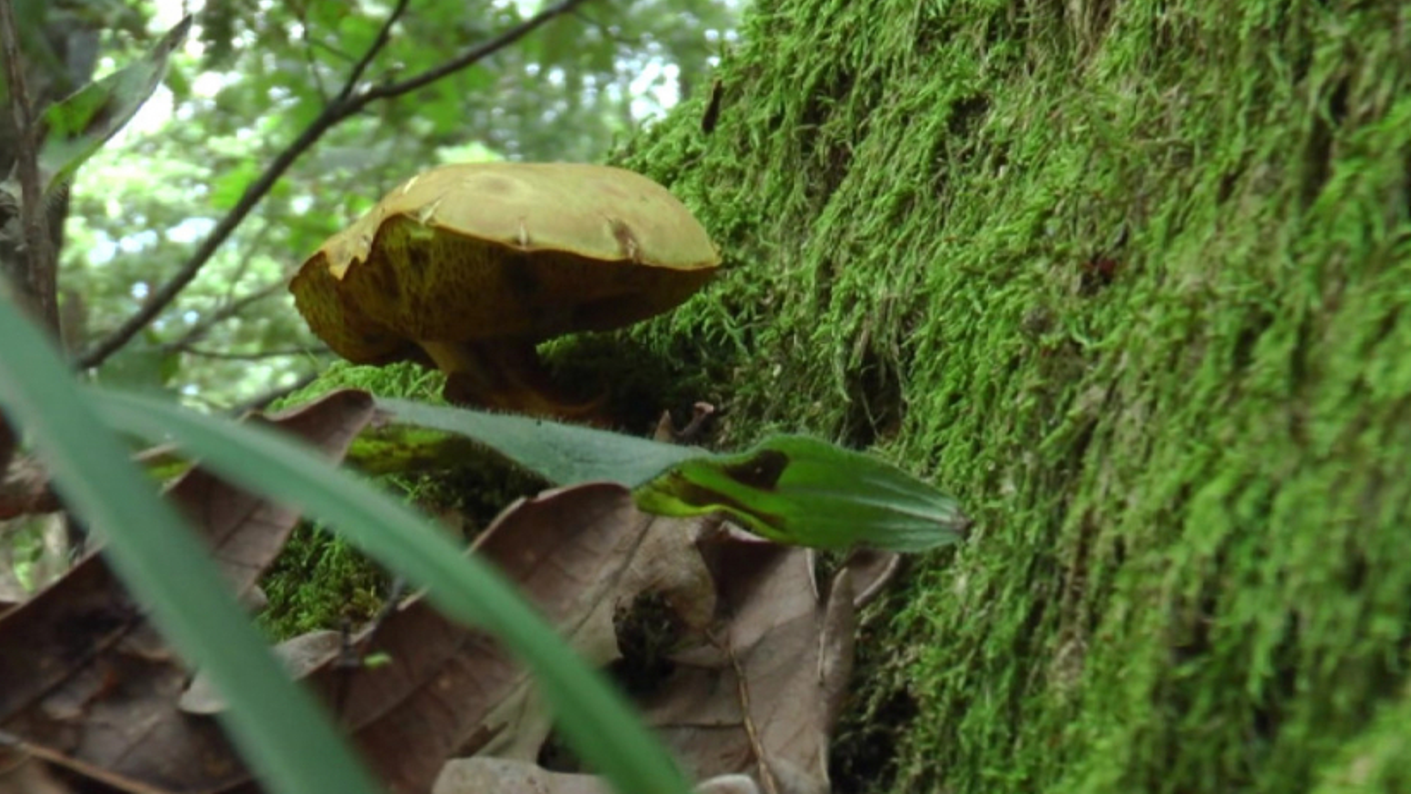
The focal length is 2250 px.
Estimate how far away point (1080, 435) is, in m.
0.32
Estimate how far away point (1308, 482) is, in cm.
28.2
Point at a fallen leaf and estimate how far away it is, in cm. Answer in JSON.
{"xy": [112, 647], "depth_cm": 30.4}
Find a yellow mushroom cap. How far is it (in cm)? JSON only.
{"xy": [500, 260], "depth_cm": 40.1}
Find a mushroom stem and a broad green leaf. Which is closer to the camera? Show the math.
Mushroom stem: at (506, 380), depth ≈ 43.4 cm
Broad green leaf: at (686, 476), depth ≈ 34.3 cm
Compare the depths: 34.3 < 43.4
Closer: broad green leaf
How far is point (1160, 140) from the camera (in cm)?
32.7
